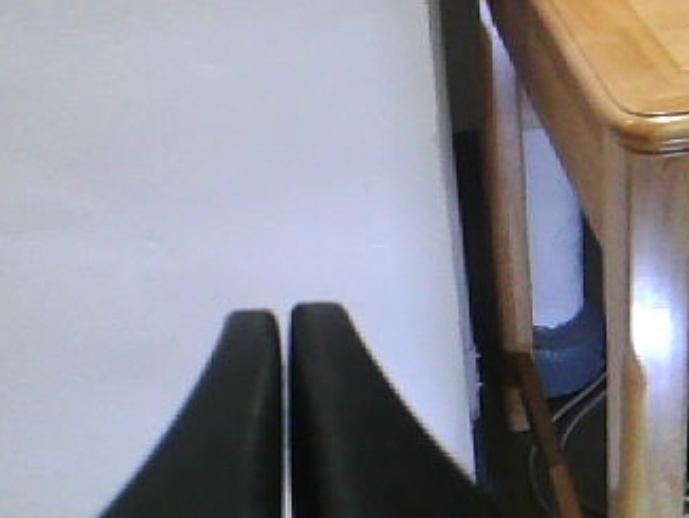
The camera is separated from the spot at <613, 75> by 56 centimeters.
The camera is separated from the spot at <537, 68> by 69 centimeters.
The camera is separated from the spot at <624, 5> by 62 centimeters.
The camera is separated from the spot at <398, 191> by 89 centimeters.
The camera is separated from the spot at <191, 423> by 9 centimeters.
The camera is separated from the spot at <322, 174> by 88 centimeters.
